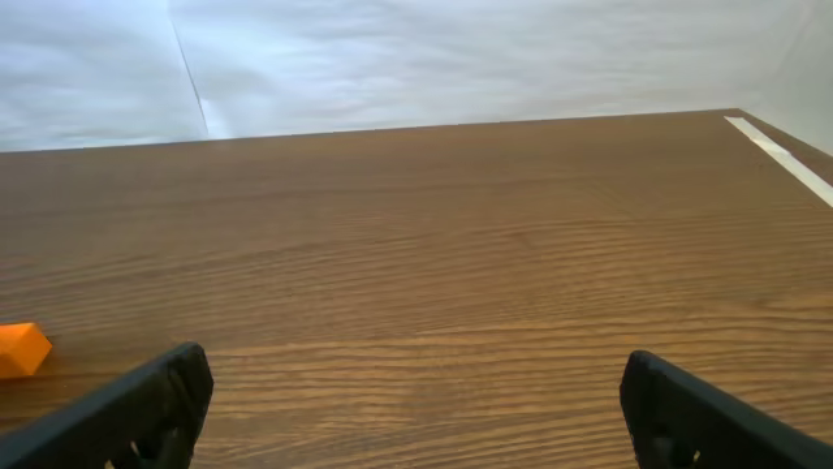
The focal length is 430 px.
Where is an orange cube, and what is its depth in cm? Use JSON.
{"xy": [24, 351], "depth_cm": 29.4}
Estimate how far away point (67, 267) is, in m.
0.389
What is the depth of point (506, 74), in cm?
59.5
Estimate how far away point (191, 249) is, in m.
0.406
